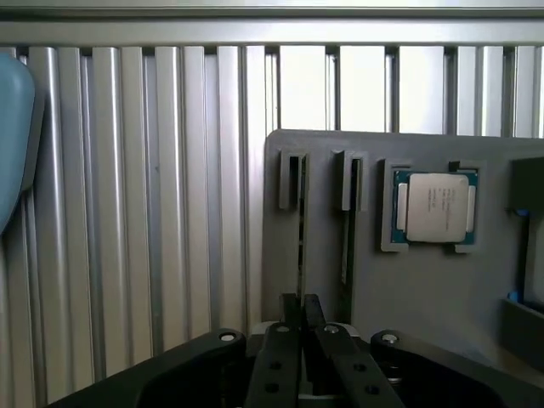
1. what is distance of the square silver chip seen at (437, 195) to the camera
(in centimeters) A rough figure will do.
Maybe 20 centimeters.
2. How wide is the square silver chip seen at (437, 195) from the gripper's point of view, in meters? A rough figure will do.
Something like 0.04 meters.
